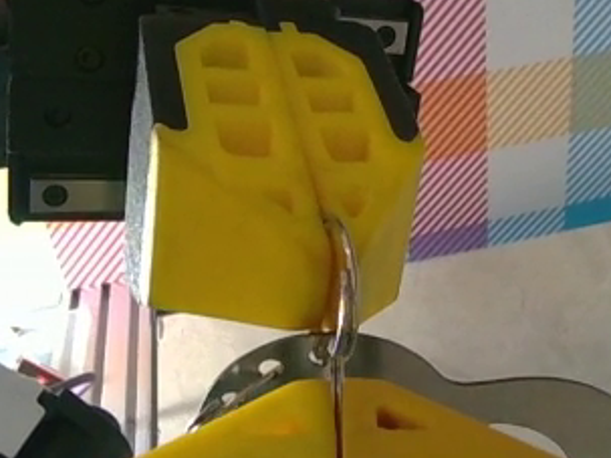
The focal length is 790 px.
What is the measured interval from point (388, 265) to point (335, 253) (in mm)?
17

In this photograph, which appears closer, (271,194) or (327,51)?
(271,194)

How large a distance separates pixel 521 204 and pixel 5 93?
0.66 meters

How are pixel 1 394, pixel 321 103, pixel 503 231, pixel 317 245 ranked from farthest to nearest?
pixel 503 231 → pixel 1 394 → pixel 321 103 → pixel 317 245

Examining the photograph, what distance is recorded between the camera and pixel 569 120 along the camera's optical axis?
0.78 m

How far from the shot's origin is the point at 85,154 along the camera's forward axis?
0.18 meters

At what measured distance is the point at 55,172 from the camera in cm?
18.6

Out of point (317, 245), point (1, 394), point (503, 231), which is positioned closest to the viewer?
point (317, 245)

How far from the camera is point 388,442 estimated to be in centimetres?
7.8

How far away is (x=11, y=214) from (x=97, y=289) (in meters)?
0.63

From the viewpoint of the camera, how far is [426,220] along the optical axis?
0.82 metres

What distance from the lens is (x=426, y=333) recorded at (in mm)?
699

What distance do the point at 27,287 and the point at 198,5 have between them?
0.68 metres

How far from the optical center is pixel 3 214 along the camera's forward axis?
743 mm

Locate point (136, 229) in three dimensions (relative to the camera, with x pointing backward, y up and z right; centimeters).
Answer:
(-15.4, 0.0, -3.2)

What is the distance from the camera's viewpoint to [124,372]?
0.71m

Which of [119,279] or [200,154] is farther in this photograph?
[119,279]

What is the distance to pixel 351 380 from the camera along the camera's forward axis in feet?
0.30

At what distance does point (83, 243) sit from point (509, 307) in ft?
1.32

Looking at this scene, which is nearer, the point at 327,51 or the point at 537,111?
the point at 327,51

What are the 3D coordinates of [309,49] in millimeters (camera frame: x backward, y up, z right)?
(-159, 37, 1)

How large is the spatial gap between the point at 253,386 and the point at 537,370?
0.57m

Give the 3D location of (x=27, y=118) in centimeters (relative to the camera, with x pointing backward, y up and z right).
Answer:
(-17.6, 2.5, -6.2)
